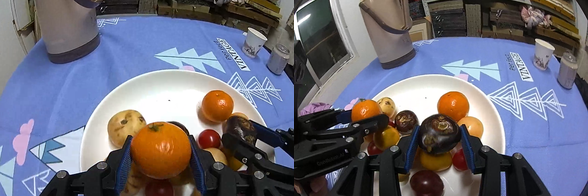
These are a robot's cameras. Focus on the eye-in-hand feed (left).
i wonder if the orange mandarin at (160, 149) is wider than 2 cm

Yes

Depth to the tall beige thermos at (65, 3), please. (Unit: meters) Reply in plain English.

The distance from the camera to the tall beige thermos at (65, 3) is 0.180 m.

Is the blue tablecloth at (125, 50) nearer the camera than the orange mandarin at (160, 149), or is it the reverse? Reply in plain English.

Between the blue tablecloth at (125, 50) and the orange mandarin at (160, 149), the one that comes first in depth is the orange mandarin.

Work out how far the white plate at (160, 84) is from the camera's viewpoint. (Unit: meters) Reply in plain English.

Seen from the camera, the white plate at (160, 84) lies at a depth of 0.222 m.

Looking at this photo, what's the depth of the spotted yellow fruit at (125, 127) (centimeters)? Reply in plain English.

The camera sees the spotted yellow fruit at (125, 127) at a depth of 14.7 cm.

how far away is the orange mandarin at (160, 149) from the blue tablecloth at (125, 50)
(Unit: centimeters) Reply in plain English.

The distance separating the blue tablecloth at (125, 50) and the orange mandarin at (160, 149) is roughly 28.7 cm.

